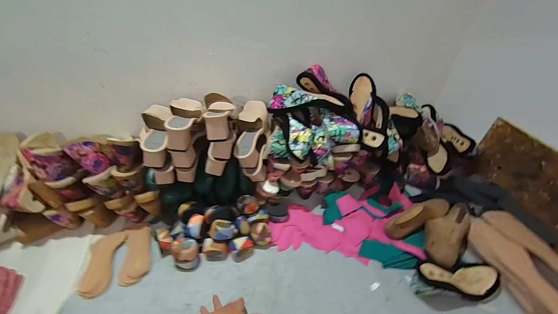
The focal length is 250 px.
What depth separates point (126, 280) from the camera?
0.602 meters

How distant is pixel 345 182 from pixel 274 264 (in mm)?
339

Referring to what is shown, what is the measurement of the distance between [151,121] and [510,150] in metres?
1.023

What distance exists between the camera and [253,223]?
691 millimetres

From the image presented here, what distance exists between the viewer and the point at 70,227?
700mm

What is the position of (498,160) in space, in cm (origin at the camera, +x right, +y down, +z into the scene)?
(67.8, 1.0, 76.0)

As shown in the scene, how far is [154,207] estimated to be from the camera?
70.6 centimetres

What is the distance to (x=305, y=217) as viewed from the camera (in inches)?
29.34

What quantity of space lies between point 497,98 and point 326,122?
52.0 cm

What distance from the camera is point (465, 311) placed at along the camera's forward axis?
567mm

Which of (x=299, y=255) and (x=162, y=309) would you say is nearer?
(x=162, y=309)

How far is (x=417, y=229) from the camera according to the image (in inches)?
28.08

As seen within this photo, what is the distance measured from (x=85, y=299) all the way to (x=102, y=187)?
25.6 cm

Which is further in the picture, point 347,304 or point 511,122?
point 511,122

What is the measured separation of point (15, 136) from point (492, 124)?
141.2 centimetres

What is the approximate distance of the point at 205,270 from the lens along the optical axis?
628 millimetres

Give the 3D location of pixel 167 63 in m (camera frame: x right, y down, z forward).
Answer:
(-0.311, -0.263, 0.689)

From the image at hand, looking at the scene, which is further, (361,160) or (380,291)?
(361,160)

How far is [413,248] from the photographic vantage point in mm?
670

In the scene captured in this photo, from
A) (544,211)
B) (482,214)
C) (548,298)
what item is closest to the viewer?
(548,298)

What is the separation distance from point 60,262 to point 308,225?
0.658 meters

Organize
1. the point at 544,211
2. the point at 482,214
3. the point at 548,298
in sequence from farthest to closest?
the point at 482,214 → the point at 544,211 → the point at 548,298

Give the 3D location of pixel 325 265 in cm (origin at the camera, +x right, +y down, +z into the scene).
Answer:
(12.3, 29.1, 65.7)
